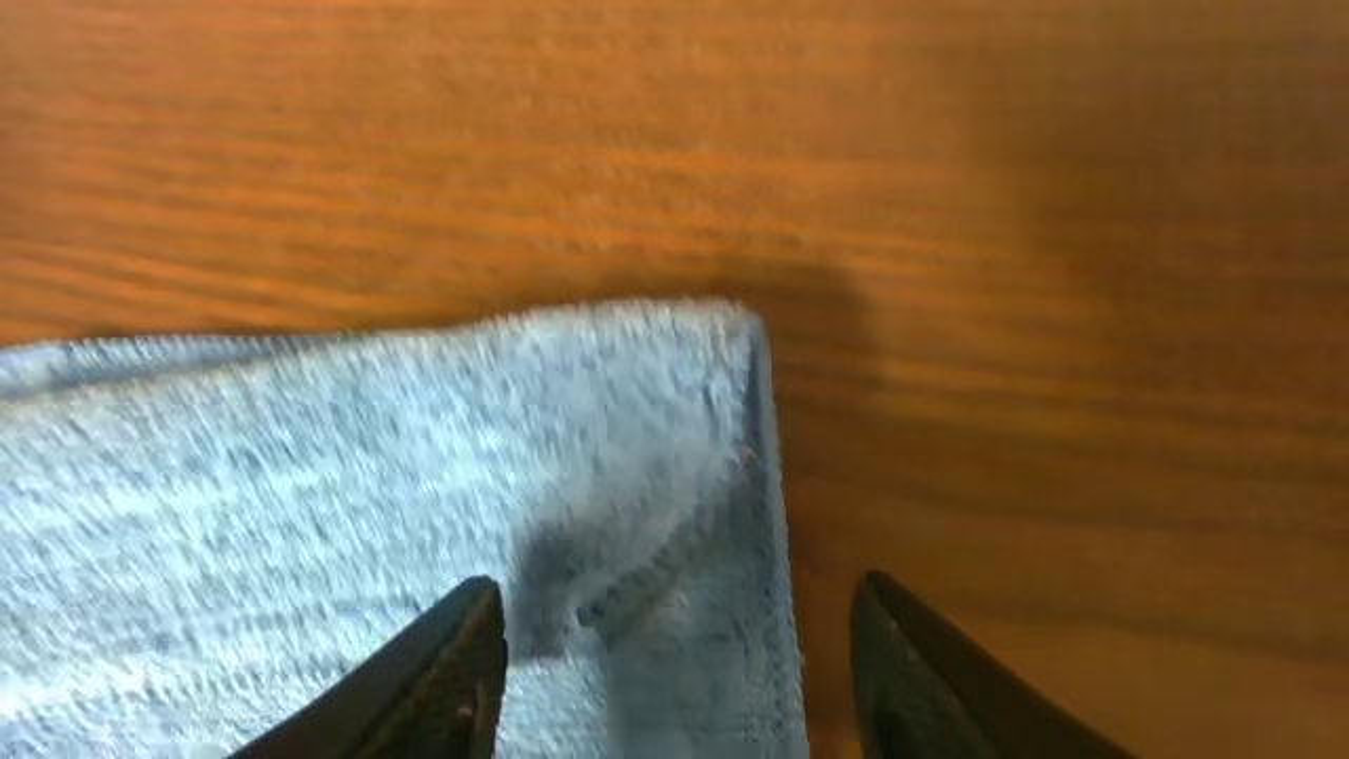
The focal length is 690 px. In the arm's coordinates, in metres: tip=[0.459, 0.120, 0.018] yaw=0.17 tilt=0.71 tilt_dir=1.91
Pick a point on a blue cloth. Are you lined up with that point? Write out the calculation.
Blue cloth: pixel (264, 485)
Spot straight below the gripper: (687, 617)
Error right in the picture ≈ -0.082 m
Error up in the picture ≈ 0.023 m
Picture right, in the arm's axes = (cos(yaw), sin(yaw)) = (cos(0.17), sin(0.17)) = (0.986, 0.169)
Picture up, in the arm's axes = (-sin(yaw), cos(yaw)) = (-0.169, 0.986)
Move = error right * picture right + error up * picture up = -0.082 * (0.986, 0.169) + 0.023 * (-0.169, 0.986) = (-0.085, 0.009) m
New position = tip + move = (0.459, 0.120) + (-0.085, 0.009) = (0.374, 0.129) m
Distance to move = sqrt((-0.085)^2 + 0.009^2) = 0.085 m
Lined up (within 0.02 m)? 0.085 >= 0.02, so no
